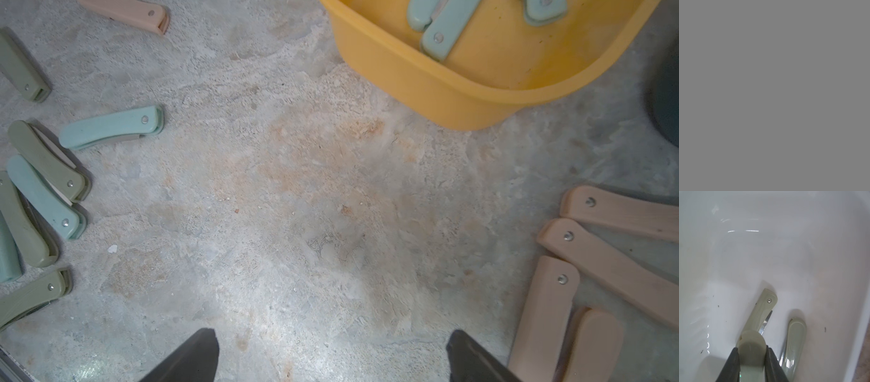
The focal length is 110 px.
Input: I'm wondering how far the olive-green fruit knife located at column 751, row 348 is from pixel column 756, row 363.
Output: 1.1 centimetres
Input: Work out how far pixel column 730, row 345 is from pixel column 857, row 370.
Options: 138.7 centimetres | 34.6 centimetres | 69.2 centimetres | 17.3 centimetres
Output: 17.3 centimetres
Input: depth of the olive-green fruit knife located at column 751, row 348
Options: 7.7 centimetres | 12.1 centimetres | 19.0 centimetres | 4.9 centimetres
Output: 7.7 centimetres
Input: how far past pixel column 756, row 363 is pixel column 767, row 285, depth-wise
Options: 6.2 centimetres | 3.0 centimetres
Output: 6.2 centimetres
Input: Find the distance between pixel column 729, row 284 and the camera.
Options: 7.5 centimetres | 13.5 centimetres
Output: 13.5 centimetres
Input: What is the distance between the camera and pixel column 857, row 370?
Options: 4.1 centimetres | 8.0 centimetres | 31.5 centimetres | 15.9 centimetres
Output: 15.9 centimetres
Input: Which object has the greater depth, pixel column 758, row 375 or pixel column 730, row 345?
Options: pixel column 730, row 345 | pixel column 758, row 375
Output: pixel column 730, row 345
